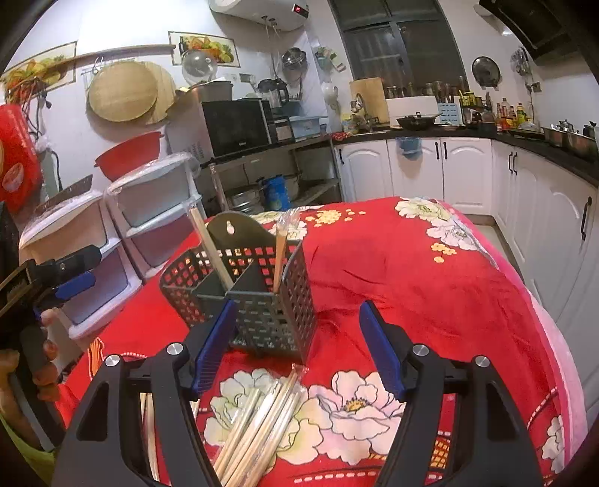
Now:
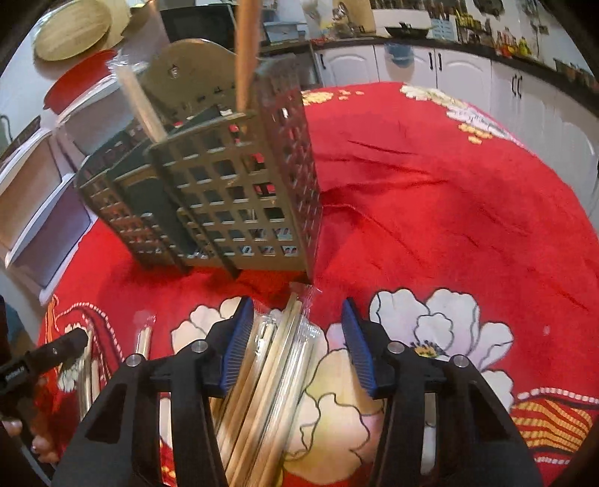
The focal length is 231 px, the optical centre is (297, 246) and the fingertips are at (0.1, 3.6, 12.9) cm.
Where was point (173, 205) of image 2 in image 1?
[232, 316]
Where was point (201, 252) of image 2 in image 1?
[242, 341]
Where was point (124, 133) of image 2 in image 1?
[191, 253]
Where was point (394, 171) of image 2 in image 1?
[363, 300]
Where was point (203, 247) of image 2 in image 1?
[245, 339]
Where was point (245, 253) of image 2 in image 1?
[269, 345]
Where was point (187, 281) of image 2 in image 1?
[231, 356]
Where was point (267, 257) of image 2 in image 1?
[281, 349]
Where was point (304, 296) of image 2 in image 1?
[299, 371]
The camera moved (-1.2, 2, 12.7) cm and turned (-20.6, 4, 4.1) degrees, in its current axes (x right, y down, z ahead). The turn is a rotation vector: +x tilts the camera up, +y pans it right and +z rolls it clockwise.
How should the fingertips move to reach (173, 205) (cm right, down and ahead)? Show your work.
Match in image 1: (232, 316)
Lens distortion: too large to triangulate
Depth by eye ≈ 14.4 cm
Right of the camera ≈ -8.8 cm
Down from the camera ≈ -2.9 cm
From the fingertips = (right, down, depth) - fingertips = (-8.8, -2.9, 14.4) - (0.1, 3.6, 12.9) = (-8.9, -6.5, 1.5) cm
Between the fingers? no
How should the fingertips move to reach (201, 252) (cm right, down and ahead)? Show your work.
Match in image 1: (242, 341)
Lens distortion: small
With the camera's turn undone = (242, 341) rotated by (20.6, -4, -4.1) degrees = (233, 258)
Parallax in x = 233 - 201 = 32 px
Pixels from centre = 233 - 297 = -64 px
Depth = (focal length * move right - pixels from centre * move ahead) / parallax = (231 * (-1.2) - (-64) * 12.7) / 32 = (-277.2 - (-812.8)) / 32 = 535.6 / 32 = 16.7 cm
Right of the camera ≈ -7.4 cm
Down from the camera ≈ 0.5 cm
From the fingertips = (right, down, depth) - fingertips = (-7.4, 0.5, 16.7) - (0.1, 3.6, 12.9) = (-7.5, -3.1, 3.8) cm
Between the fingers? no
